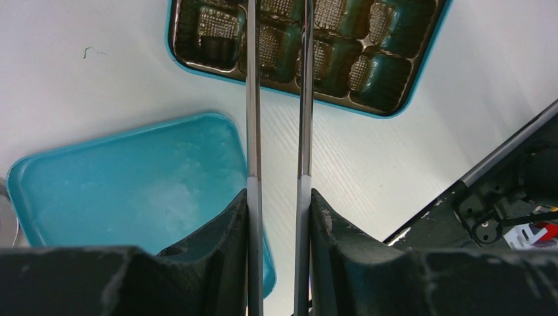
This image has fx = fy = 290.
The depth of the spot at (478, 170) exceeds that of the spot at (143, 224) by 5.7 cm.
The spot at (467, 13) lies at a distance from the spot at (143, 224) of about 37.0 cm.
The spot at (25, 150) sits 22.9 cm from the camera.
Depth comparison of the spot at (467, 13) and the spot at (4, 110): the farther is the spot at (467, 13).
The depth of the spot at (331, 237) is 8.3 cm.
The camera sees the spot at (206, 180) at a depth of 25.6 cm.
